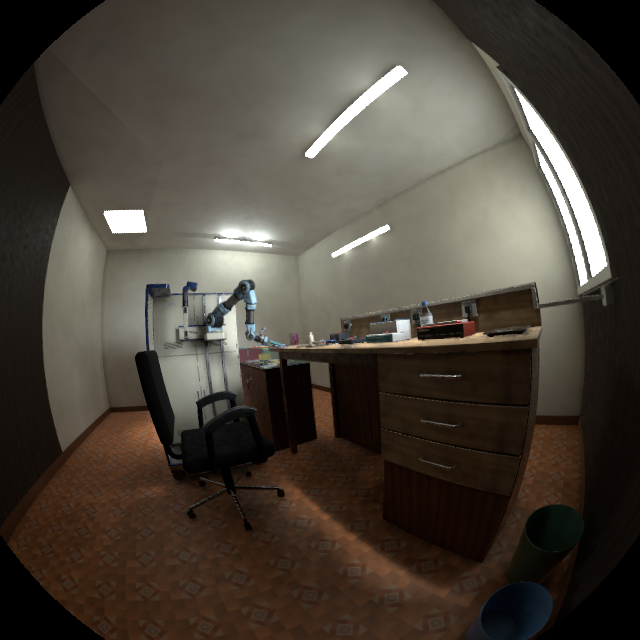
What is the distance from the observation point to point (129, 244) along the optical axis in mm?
2740

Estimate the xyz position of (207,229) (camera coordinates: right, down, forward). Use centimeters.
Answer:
(-166.6, -134.0, 298.3)

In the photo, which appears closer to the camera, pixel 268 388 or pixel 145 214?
pixel 268 388

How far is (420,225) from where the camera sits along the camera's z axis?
2341mm

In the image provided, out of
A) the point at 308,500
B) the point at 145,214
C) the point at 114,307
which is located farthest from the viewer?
the point at 114,307

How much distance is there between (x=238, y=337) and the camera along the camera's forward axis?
388.8 centimetres

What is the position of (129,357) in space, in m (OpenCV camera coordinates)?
(-3.029, 0.596, 2.786)

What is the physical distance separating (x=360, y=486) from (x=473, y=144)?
3.086m

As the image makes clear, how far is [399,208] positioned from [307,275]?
231.2 cm

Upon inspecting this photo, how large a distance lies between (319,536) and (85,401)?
3012 mm

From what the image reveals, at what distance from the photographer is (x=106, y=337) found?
2.581 meters

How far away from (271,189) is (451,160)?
203.5cm

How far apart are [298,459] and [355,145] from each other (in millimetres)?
2807

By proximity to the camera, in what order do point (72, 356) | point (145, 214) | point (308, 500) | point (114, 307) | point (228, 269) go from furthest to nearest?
point (228, 269)
point (114, 307)
point (145, 214)
point (72, 356)
point (308, 500)

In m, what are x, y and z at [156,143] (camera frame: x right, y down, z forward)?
(-1.378, -1.487, 1.199)

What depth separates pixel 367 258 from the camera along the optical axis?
10.153 ft

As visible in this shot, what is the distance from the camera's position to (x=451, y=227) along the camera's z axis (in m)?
2.022

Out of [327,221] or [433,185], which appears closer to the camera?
[433,185]

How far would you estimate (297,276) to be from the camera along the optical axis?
184.33 inches

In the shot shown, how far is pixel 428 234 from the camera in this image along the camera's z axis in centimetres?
226.9

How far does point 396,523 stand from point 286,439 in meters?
1.303

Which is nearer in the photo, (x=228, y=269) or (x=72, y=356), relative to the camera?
(x=72, y=356)

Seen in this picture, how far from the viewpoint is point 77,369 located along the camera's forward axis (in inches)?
63.51
